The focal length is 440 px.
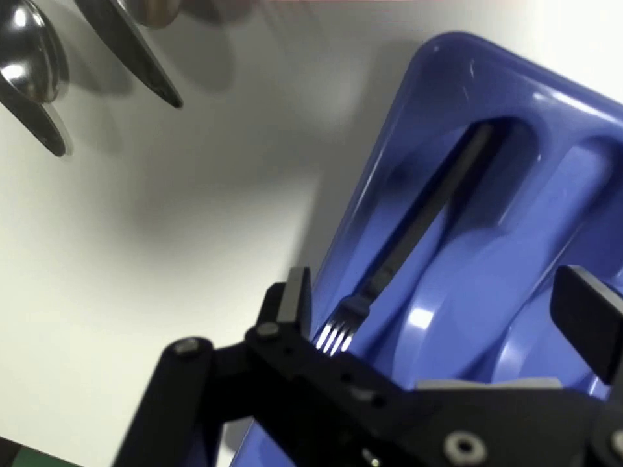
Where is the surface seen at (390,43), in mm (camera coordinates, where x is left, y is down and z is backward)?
(-41, -98, -226)

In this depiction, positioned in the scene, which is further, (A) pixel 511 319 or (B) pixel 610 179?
(A) pixel 511 319

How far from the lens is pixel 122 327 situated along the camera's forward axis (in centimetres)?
34.7

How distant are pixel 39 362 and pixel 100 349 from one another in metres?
0.059

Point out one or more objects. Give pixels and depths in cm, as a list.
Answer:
- unplaced silver cutlery [135,53]: 24.9 cm
- blue tray [454,78]: 18.7 cm
- fork [413,231]: 26.1 cm

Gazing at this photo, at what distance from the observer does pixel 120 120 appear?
270 mm

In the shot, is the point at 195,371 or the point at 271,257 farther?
the point at 271,257

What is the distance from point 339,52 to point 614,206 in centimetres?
17.3

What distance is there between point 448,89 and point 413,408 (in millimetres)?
151

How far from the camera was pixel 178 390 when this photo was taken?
0.094 meters

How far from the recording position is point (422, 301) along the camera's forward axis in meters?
0.284

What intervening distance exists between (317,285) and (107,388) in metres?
0.235

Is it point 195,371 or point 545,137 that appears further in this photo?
point 545,137

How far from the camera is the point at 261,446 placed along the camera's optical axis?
0.310 meters

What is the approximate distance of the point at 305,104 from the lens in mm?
248

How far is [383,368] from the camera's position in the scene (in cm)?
30.1

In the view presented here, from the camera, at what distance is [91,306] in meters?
0.341

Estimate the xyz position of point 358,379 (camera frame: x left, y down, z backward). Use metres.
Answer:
(-0.010, 0.030, -0.090)
